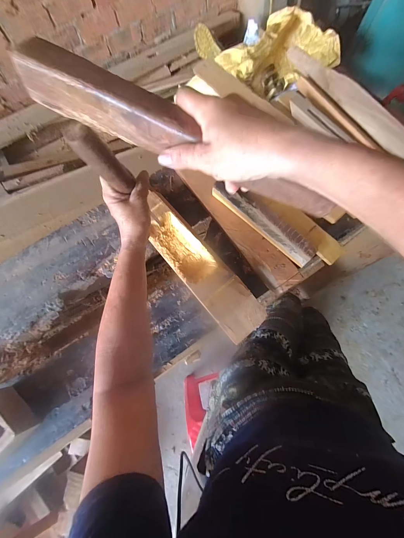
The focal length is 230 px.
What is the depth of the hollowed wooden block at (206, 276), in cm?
47.7
